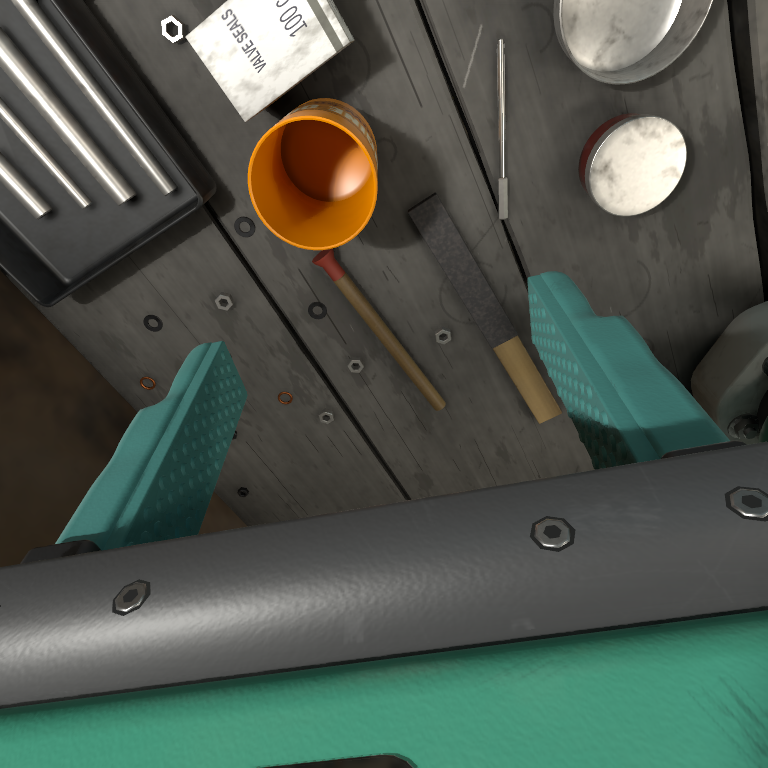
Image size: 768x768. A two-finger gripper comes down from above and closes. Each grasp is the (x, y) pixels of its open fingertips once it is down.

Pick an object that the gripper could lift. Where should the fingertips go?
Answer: [[371, 344], [403, 323]]

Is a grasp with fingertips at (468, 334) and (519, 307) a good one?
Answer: Yes

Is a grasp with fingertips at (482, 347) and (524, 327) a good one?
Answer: Yes

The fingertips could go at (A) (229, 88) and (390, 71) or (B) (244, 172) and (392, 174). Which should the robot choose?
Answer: B

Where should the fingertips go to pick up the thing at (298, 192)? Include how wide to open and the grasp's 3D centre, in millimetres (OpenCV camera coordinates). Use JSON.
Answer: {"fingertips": [[247, 136], [384, 210]], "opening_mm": 90, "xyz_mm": [-40, -126, 319]}

